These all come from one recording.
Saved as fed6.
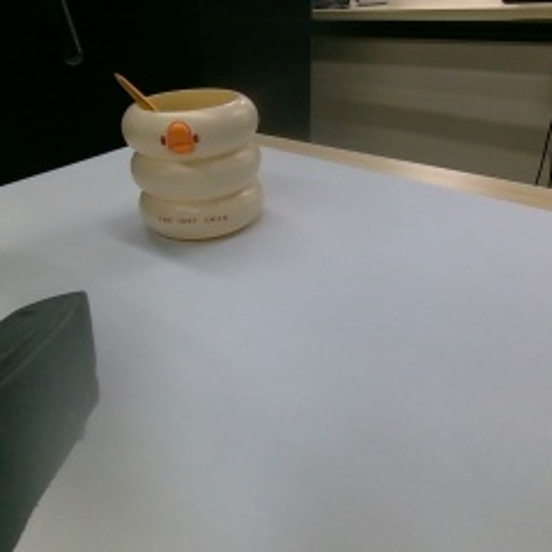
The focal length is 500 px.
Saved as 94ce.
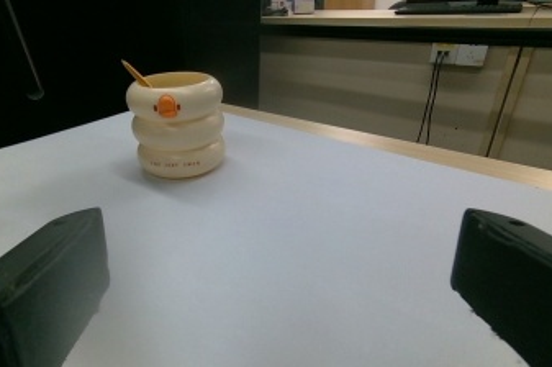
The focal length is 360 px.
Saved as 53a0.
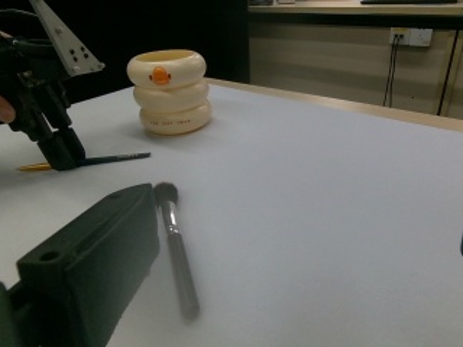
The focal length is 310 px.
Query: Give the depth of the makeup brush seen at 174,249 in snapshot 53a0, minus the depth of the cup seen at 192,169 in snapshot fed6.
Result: -0.12 meters
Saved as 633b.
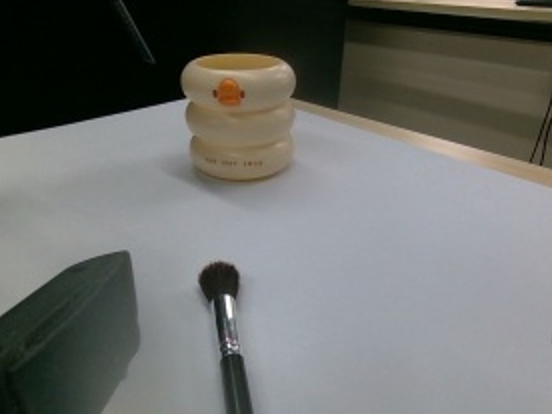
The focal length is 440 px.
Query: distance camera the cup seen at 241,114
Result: 0.37 meters
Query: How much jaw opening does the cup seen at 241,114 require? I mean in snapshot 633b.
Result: 0.10 meters
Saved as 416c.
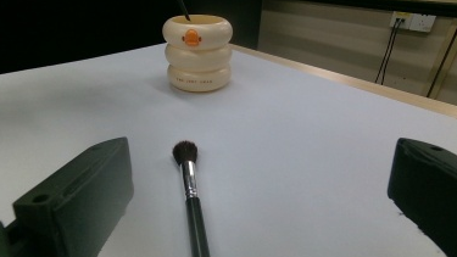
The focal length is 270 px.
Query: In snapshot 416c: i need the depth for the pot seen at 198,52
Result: 0.37 meters
